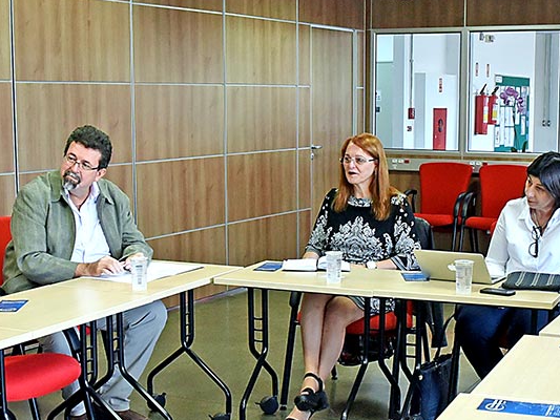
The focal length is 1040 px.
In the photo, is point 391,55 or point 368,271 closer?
point 368,271

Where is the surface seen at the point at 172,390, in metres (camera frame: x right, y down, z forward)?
(-0.59, 0.98, 5.62)

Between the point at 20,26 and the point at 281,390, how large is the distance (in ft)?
9.08

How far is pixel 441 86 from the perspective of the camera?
11.1m

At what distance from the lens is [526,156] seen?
33.0ft

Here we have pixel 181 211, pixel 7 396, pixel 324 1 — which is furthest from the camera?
pixel 324 1

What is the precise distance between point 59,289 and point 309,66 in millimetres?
5561

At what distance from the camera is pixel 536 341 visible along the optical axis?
3.44 metres

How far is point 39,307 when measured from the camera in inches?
159

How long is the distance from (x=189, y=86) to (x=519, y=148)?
4040 mm

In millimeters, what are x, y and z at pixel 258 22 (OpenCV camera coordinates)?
(-176, -1566, 8737)

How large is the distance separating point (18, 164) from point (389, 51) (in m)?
5.33

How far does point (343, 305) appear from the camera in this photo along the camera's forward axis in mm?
5056

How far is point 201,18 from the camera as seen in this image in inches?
316

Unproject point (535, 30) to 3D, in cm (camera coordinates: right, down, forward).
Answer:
(244, -171, 999)

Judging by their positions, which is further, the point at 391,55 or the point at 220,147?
the point at 391,55

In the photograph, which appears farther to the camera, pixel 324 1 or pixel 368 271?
pixel 324 1

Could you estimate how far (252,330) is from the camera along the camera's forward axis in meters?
5.04

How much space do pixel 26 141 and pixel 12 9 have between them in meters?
0.80

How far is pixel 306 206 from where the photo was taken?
9772 mm

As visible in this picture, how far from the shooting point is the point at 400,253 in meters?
5.18

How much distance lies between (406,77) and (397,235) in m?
6.13

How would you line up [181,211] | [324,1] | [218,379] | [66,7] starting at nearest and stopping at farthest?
[218,379] → [66,7] → [181,211] → [324,1]
